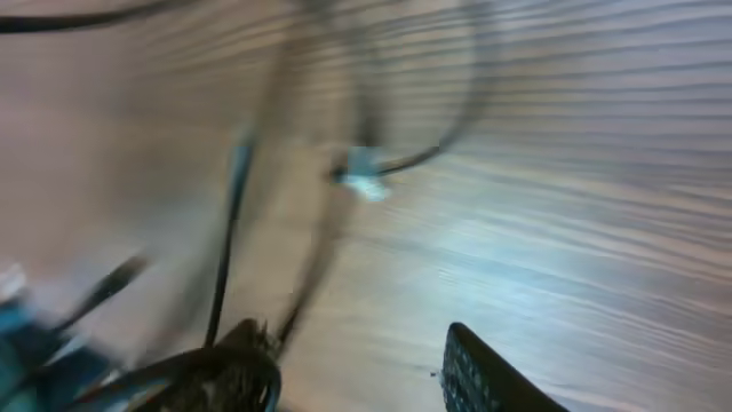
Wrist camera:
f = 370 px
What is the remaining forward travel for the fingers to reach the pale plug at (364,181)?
The fingertips would draw level with the pale plug at (364,181) after a forward move of 19.0 centimetres.
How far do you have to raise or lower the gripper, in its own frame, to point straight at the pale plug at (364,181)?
The TCP, moving up or down in the gripper's own frame to center on the pale plug at (364,181), needs to go 3.0 centimetres down.
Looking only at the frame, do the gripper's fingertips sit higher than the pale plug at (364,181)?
No.
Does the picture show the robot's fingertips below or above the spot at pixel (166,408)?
In the picture, the robot's fingertips are above the spot at pixel (166,408).
